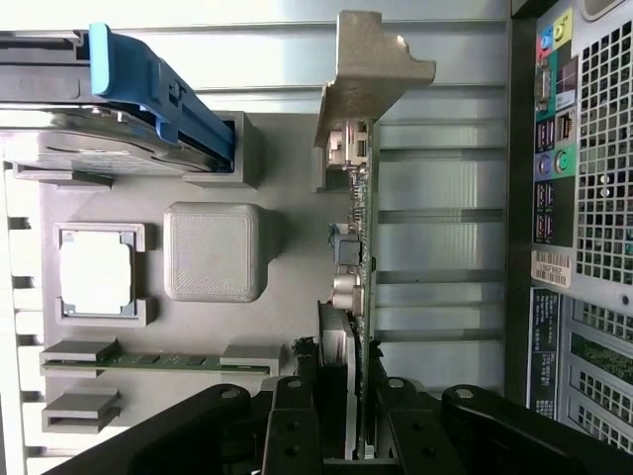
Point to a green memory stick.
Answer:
(163,360)

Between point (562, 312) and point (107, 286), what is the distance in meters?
0.28

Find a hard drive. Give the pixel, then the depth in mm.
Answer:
(90, 138), 116 mm

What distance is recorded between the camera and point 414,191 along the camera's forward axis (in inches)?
9.82

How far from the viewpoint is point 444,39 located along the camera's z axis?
9.49 inches

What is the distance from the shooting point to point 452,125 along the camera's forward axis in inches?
9.65

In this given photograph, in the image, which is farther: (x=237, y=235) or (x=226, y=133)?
(x=226, y=133)

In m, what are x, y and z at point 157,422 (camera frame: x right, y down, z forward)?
(-0.036, 0.041, 0.088)

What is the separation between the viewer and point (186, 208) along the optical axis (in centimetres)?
10.9

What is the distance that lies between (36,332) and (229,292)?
0.763 ft

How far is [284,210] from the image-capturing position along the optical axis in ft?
0.81

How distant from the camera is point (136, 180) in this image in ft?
0.80

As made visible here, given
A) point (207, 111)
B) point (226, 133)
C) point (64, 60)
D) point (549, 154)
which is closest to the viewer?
point (64, 60)

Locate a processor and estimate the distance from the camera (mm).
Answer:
(96, 277), 234 mm

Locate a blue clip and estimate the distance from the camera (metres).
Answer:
(159, 90), 0.106 metres

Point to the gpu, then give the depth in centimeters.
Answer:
(362, 233), 14.1 centimeters

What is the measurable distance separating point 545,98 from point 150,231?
24.6cm

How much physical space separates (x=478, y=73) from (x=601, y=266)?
5.37 inches

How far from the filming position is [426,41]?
0.793 feet

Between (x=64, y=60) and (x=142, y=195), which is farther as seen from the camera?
(x=142, y=195)

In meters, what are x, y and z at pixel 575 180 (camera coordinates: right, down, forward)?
(0.132, -0.031, 0.195)

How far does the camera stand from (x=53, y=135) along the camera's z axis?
112 mm
